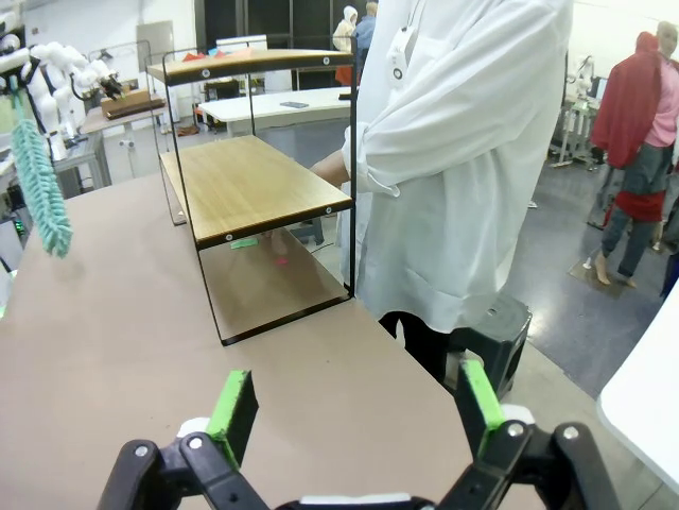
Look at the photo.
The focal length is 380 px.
The estimated depth of the shelf at (249,186) from the camera is 0.53 m.
The spot at pixel (319,103) lies at roughly 1.94 m from the camera.
The spot at pixel (92,227) and the shelf at (249,186) sit about 0.53 m from each other.
Measured from the camera, the closer of the spot at pixel (92,227) and the spot at pixel (589,262) is the spot at pixel (92,227).
